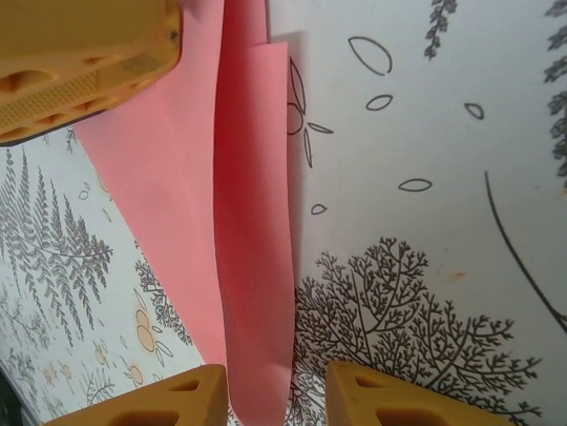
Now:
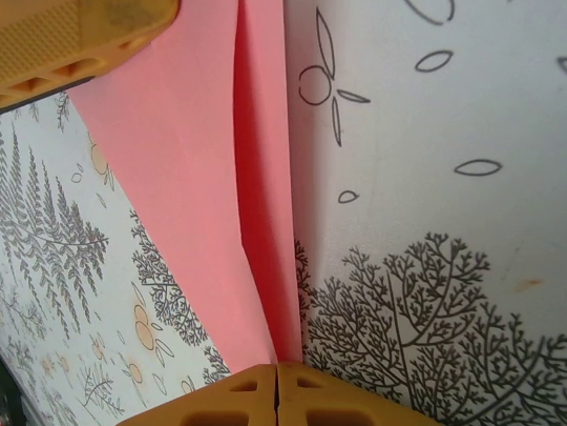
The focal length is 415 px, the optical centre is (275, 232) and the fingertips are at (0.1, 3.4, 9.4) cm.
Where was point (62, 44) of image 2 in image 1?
[84, 88]
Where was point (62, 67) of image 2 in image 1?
[80, 104]
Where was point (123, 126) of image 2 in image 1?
[128, 150]
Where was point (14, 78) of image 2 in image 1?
[40, 114]
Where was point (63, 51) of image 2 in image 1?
[83, 92]
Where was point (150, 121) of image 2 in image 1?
[153, 146]
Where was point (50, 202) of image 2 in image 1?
[58, 217]
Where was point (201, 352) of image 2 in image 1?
[196, 351]
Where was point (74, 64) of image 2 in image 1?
[90, 102]
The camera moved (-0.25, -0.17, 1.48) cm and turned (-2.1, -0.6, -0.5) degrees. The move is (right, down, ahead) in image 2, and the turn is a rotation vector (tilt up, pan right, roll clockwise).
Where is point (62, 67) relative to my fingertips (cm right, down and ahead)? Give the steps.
In image 1: (80, 104)
Lens distortion: small
Without the rotation = (80, 104) rotated by (2.1, 0.6, 0.5) degrees = (84, 86)
Parallax in x = 84 - 62 = 22 px
Pixels from centre = 84 - 275 = -191 px
Depth = (focal length · move right - pixels from centre · move ahead) / parallax = (415 · (-0.25) - (-191) · 1.48) / 22 = (-103.75 - (-282.68)) / 22 = 178.93 / 22 = 8.1 cm
Right of the camera = (x - centre x) · depth / focal length = (62 - 275) · 8.1 / 415 = -4.2 cm
Down from the camera = (y - centre y) · depth / focal length = (67 - 232) · 8.1 / 415 = -3.2 cm
From the fingertips = (right, down, depth) - fingertips = (-4.2, -3.2, 8.1) - (0.1, 3.4, 9.4) = (-4.3, -6.6, -1.3) cm
Between the fingers? no
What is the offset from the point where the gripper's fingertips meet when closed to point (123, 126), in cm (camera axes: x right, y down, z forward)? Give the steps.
In image 1: (128, 150)
Lens distortion: small
Without the rotation = (128, 150) rotated by (2.1, 0.6, 0.5) degrees = (133, 133)
Parallax in x = 133 - 123 = 10 px
Pixels from centre = 133 - 275 = -142 px
Depth = (focal length · move right - pixels from centre · move ahead) / parallax = (415 · (-0.25) - (-142) · 1.48) / 10 = (-103.75 - (-210.16)) / 10 = 106.41 / 10 = 10.6 cm
Right of the camera = (x - centre x) · depth / focal length = (123 - 275) · 10.6 / 415 = -3.9 cm
Down from the camera = (y - centre y) · depth / focal length = (126 - 232) · 10.6 / 415 = -2.7 cm
From the fingertips = (right, down, depth) - fingertips = (-3.9, -2.7, 10.6) - (0.1, 3.4, 9.4) = (-4.0, -6.1, 1.2) cm
Between the fingers? no
